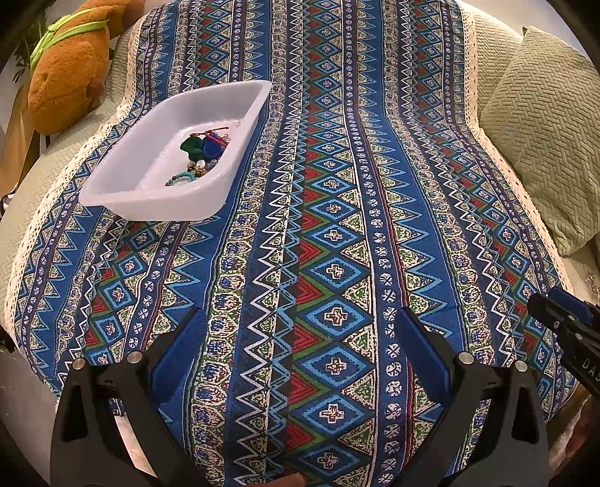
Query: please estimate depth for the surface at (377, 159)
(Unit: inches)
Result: 10.5 in
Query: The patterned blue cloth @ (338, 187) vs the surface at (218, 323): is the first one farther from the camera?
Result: Yep
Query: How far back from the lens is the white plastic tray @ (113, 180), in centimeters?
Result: 21.9 cm
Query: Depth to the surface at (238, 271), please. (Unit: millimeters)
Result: 186 mm
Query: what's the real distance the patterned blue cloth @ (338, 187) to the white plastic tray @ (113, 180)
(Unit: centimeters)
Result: 28.5 cm
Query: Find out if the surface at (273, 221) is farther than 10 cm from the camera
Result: Yep
